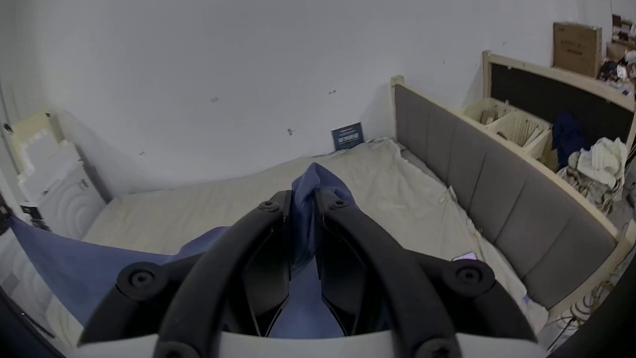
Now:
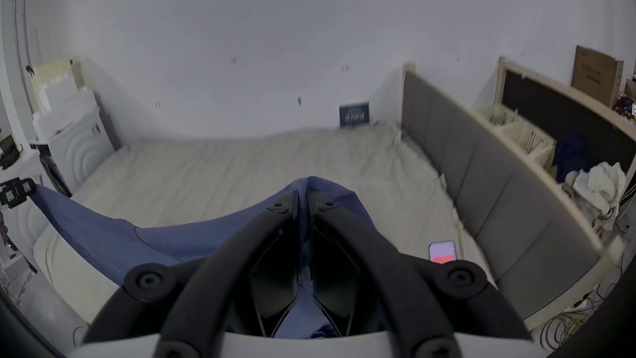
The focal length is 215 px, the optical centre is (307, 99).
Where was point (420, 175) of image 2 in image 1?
[428, 191]
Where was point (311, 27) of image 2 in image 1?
[292, 54]
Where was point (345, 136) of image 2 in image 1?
[342, 160]
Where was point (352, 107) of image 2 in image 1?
[344, 129]
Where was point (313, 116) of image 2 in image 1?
[307, 145]
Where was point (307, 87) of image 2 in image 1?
[296, 116]
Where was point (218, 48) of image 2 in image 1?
[197, 88]
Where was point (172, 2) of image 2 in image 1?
[142, 43]
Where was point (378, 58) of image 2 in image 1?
[364, 76]
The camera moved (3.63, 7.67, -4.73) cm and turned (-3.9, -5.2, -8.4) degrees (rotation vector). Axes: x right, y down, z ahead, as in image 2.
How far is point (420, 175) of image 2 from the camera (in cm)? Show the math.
Same point in image 1: (428, 191)
Lens distortion: too large to triangulate
Depth by eye ≈ 71.7 cm
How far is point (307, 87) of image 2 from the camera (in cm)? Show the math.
Same point in image 1: (296, 116)
Lens distortion: small
Corrected for the turn = (296, 116) rotated by (3.9, 5.2, 8.4) degrees = (314, 101)
Disparity in y = 101 − 87 = 14 px
Pixels from centre = 101 − 99 = 2 px
Depth = (focal length × move down − pixels from centre × move ahead) ÷ disparity = (215 × 7.67 − 2 × (-4.73)) ÷ 14 = (1649.05 − (-9.46)) ÷ 14 = 1658.51 ÷ 14 = 118.5 cm
